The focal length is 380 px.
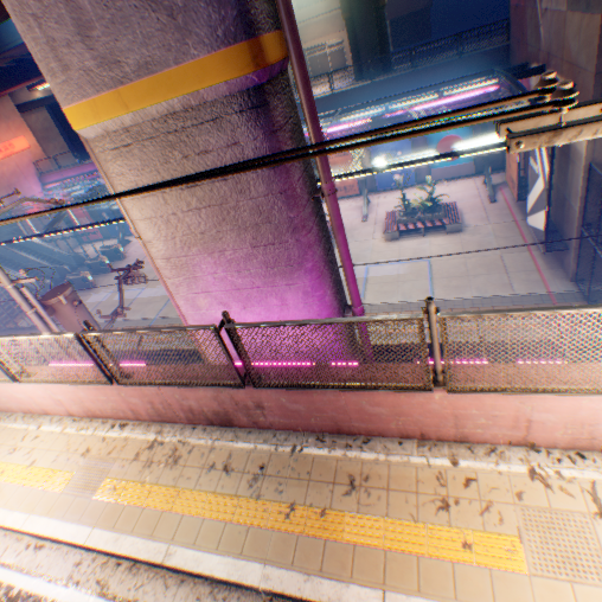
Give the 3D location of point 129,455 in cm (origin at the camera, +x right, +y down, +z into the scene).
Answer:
(-293, 260, 648)

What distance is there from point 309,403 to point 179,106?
442cm

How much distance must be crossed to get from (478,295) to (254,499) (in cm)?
1381

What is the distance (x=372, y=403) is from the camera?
5.14 metres

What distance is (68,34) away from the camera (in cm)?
444

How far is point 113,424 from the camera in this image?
712 cm

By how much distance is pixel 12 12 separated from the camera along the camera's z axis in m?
4.45

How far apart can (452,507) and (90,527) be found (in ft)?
16.4

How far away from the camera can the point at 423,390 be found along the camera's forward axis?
4.69 meters

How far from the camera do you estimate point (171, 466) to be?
6.11 m

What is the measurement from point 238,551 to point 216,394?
6.60 ft

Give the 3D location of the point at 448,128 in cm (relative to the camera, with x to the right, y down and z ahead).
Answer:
(85, -101, 218)

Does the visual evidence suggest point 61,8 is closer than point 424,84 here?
Yes

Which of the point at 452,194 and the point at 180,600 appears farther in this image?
the point at 452,194

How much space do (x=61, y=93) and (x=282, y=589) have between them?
6.95 metres

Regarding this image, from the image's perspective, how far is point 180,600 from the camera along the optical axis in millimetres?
4809

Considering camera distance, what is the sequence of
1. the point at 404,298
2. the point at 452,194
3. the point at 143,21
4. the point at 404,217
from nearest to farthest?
the point at 143,21 < the point at 404,298 < the point at 404,217 < the point at 452,194

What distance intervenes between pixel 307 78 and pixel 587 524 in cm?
614

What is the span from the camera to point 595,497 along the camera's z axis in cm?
445

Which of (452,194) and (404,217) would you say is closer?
(404,217)

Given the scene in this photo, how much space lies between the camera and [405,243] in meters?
20.9

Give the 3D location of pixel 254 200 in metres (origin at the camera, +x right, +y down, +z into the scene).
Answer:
(-0.70, -1.49, 5.46)

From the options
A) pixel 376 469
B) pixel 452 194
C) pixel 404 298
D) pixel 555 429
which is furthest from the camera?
pixel 452 194
